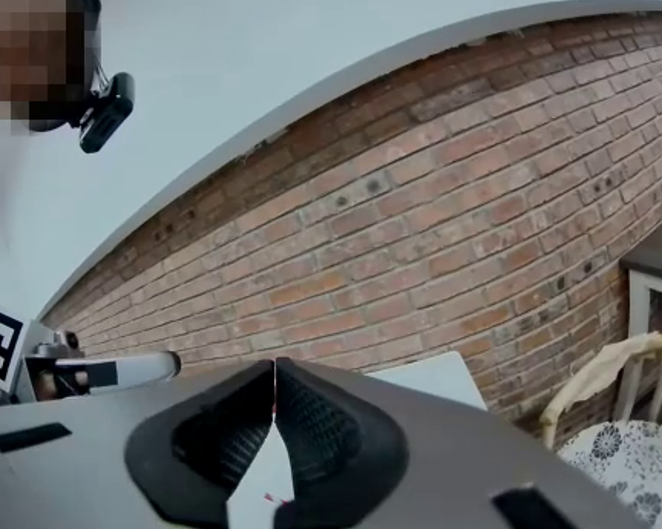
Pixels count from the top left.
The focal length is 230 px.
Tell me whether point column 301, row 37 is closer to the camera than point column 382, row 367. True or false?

true

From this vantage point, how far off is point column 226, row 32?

40.9 cm

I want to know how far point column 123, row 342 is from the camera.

87.0 cm

